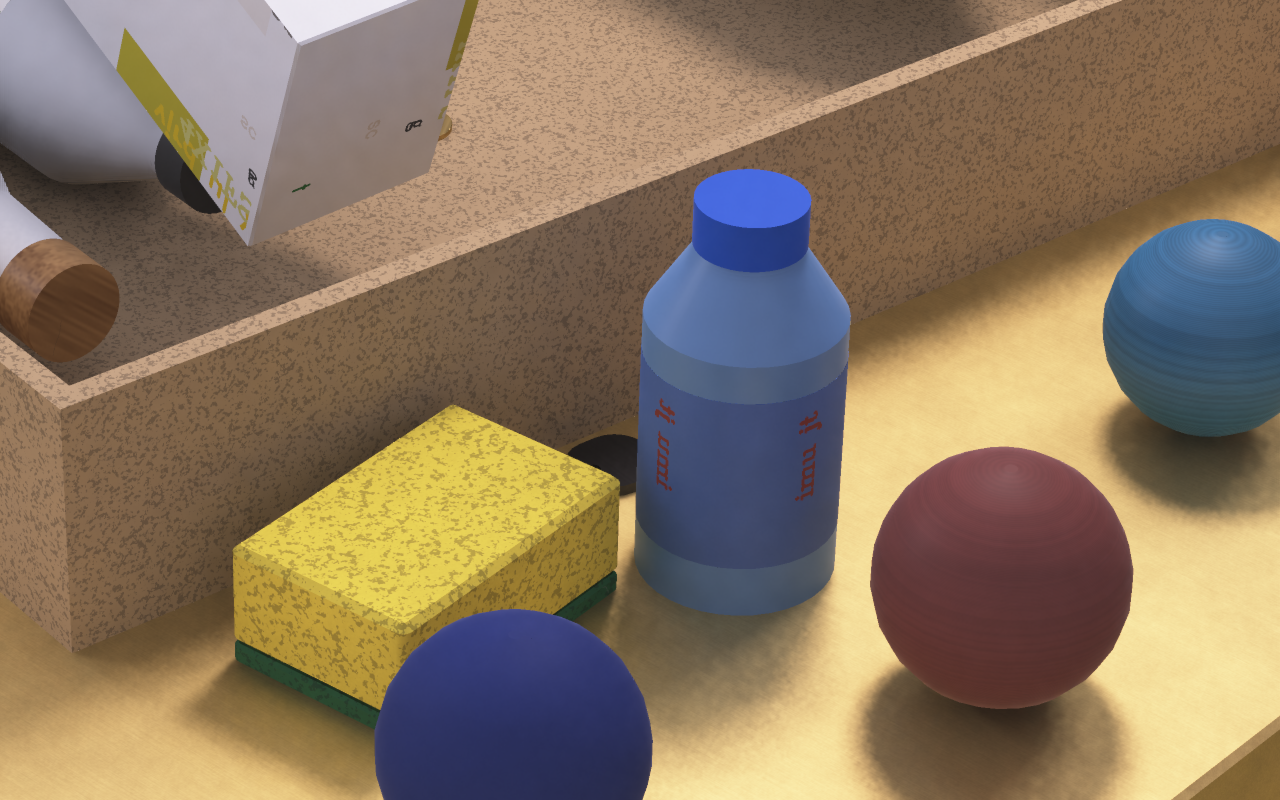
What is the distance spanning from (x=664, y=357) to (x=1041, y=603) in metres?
0.12

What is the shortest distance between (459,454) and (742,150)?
13.0 centimetres

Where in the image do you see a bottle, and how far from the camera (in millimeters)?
(742, 406), 1133 millimeters

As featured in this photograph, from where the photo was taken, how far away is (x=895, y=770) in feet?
3.65

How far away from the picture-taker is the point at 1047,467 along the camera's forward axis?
1.11m

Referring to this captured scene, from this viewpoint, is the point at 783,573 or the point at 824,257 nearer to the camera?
the point at 783,573

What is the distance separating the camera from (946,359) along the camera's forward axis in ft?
4.19

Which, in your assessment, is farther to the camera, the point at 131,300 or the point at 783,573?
the point at 131,300

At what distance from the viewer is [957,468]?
3.657ft

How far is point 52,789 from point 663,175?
0.25m

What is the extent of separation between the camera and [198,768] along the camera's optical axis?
1.11 m

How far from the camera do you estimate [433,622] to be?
1106mm

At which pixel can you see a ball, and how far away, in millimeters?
(1001, 577), 1095 millimeters

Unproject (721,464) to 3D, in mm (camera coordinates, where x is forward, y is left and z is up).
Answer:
(1143, -21, -17)

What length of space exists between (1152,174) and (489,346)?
0.26 m

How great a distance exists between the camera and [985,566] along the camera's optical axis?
43.13 inches

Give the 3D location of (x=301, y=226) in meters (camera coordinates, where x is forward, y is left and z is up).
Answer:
(1.325, 0.101, 0.052)

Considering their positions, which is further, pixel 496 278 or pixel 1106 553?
pixel 496 278

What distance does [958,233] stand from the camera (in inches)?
51.43
